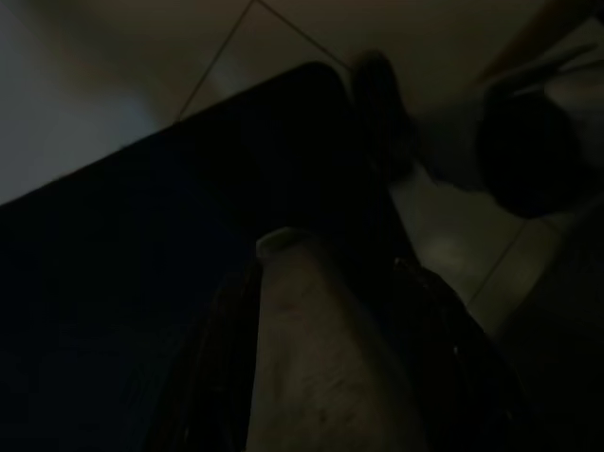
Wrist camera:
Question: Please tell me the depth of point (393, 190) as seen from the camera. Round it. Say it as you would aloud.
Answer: Fifty-eight centimetres

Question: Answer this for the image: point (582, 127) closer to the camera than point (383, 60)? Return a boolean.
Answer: True

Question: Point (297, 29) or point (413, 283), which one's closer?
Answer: Point (413, 283)

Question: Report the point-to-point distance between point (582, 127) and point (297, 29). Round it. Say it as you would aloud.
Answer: Forty-two centimetres

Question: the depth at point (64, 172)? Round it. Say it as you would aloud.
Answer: Fifty-four centimetres

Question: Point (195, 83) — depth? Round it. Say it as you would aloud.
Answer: Fifty-four centimetres

